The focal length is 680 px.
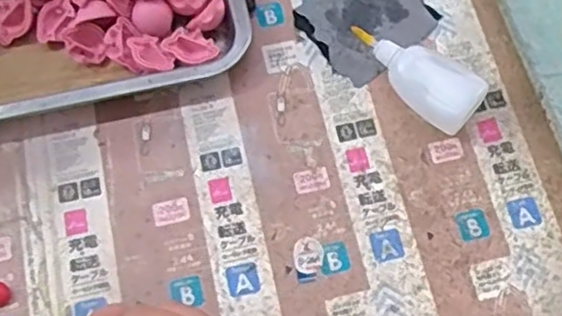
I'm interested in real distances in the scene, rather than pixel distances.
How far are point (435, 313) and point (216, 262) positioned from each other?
144 millimetres

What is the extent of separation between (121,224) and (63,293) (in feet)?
0.18

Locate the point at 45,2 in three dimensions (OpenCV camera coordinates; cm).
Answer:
(-16.9, -11.2, 49.9)

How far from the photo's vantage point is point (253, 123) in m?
0.48

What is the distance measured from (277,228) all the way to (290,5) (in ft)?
0.57

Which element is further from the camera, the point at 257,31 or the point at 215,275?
the point at 257,31

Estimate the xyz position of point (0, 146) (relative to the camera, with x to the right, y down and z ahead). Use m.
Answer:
(-0.194, -0.008, 0.481)

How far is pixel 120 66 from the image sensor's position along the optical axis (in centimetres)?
48.8

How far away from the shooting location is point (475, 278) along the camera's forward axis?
432 mm

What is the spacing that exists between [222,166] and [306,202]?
0.06 metres

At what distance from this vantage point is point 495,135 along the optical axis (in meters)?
0.47

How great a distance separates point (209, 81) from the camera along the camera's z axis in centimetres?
48.4

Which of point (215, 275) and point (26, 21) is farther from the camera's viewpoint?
point (26, 21)

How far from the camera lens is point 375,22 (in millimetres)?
502

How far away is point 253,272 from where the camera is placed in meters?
0.44

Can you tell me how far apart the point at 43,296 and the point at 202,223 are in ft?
0.36

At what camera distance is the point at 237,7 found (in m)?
0.49

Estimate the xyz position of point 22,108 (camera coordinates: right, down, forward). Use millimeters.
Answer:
(-176, -34, 474)

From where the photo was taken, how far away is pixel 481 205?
1.480ft

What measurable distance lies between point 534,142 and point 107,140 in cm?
29.8
